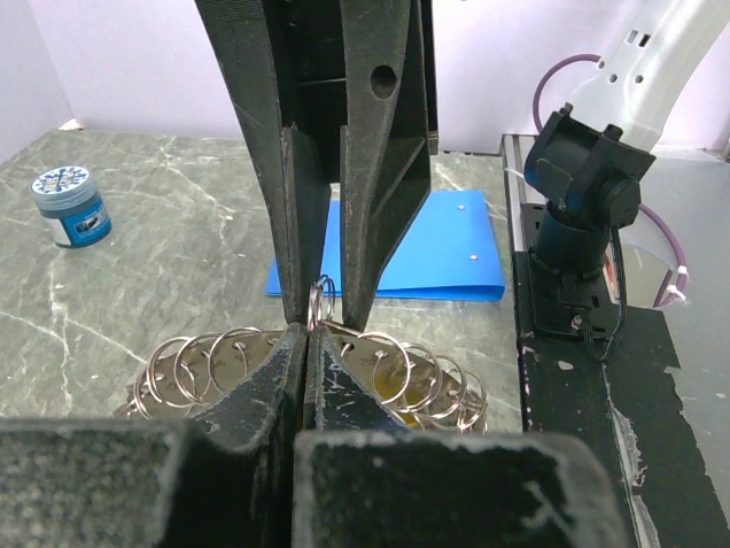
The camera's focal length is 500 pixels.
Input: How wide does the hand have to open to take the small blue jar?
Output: Somewhere near 6.2 centimeters.
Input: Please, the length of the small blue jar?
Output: Around 8.8 centimeters, longest side.
